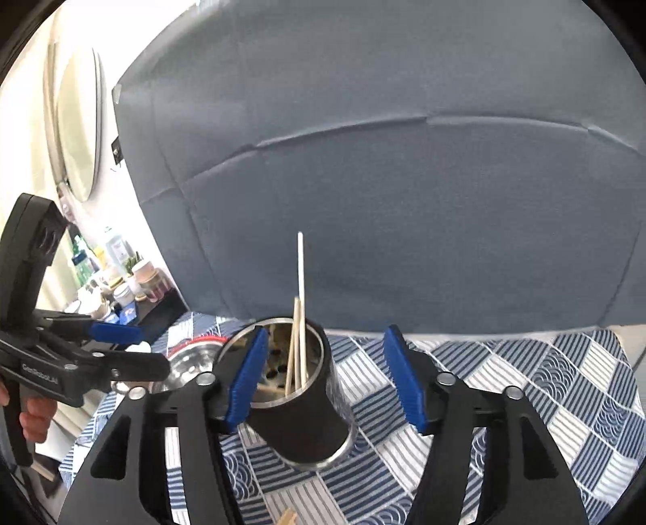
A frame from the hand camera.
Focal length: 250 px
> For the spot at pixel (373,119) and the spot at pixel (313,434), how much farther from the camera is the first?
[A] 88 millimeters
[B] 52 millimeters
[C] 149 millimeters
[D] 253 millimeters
[B]
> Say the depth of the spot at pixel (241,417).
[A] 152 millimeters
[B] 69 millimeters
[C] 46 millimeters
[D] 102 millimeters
[B]
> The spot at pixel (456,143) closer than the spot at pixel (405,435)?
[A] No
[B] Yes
[B]
